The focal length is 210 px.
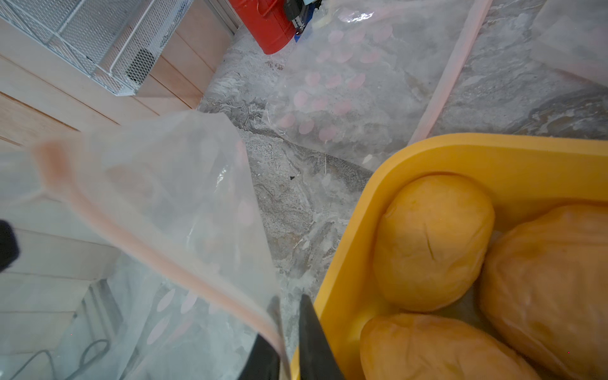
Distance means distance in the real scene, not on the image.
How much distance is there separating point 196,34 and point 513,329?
757 millimetres

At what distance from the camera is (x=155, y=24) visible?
1.414ft

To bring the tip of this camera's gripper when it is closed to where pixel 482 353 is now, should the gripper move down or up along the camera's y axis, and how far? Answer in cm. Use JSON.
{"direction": "down", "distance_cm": 2.2}

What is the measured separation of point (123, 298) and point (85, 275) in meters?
0.185

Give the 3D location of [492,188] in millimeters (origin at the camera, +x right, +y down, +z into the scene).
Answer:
(131, 1, 138)

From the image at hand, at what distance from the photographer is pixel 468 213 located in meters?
0.122

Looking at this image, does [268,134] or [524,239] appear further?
[268,134]

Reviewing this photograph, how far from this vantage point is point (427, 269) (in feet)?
0.399

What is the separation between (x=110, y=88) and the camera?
43.6 centimetres

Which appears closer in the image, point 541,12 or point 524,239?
point 524,239

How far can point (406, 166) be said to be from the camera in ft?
0.476

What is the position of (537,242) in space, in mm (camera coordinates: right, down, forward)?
(126, 26, 109)

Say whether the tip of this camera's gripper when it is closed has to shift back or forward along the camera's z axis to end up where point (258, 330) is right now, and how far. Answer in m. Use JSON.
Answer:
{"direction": "back", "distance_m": 0.021}

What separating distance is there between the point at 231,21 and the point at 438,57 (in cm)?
63.1

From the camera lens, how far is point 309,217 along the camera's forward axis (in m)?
0.249

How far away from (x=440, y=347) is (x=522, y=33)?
0.269m

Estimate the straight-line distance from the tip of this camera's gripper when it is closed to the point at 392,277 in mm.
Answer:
75

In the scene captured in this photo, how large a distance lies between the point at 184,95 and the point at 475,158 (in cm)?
65.0

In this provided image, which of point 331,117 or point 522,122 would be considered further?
point 331,117

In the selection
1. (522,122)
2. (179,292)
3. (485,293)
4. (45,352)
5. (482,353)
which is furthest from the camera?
(45,352)

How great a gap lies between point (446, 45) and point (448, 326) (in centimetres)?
26.5

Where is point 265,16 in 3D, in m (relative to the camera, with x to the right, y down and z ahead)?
(-0.047, -0.291, 0.388)

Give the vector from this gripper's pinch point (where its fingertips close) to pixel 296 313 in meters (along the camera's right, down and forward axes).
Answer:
(0.004, 0.067, 0.119)

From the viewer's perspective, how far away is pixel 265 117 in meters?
0.376

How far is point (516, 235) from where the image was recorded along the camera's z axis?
0.119 meters

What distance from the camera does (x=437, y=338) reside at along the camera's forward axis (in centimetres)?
11.2

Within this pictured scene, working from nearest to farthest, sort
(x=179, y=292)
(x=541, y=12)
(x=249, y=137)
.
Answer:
(x=541, y=12) < (x=179, y=292) < (x=249, y=137)
